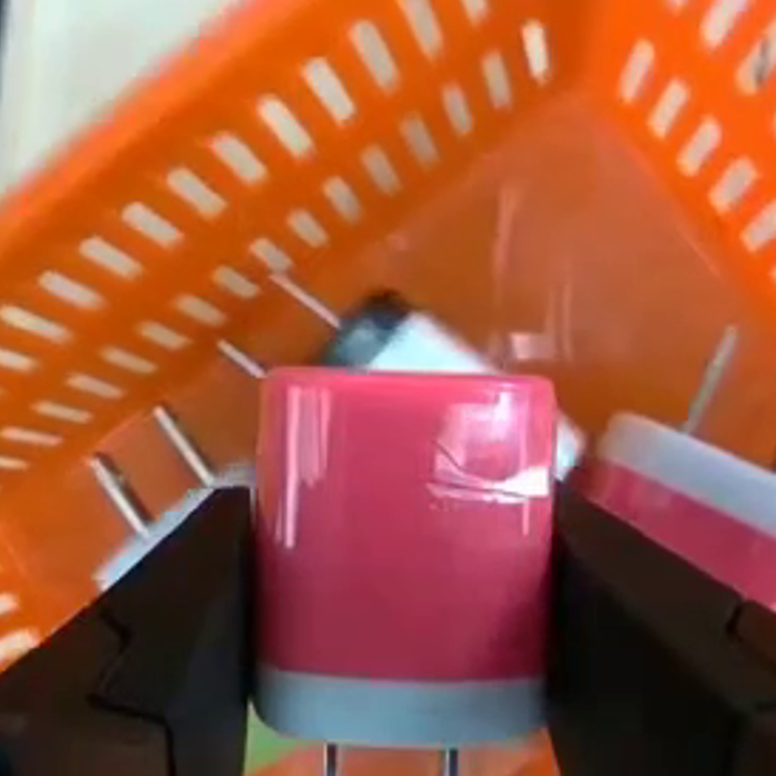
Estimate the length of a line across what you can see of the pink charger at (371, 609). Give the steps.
Actual size ≈ 2.6 cm
Edges: (260, 605), (546, 617)
Apparent size = sqrt((546 - 260)^2 + (617 - 605)^2) = 286 px
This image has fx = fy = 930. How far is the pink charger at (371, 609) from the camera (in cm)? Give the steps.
Depth = focal length * actual size / apparent size = 930 * 2.6 / 286 = 8.5 cm
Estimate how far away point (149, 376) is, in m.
0.152
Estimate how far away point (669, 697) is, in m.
0.068
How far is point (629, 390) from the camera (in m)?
0.139
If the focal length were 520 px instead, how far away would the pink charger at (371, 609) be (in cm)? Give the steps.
Depth = focal length * actual size / apparent size = 520 * 2.6 / 286 = 4.7 cm
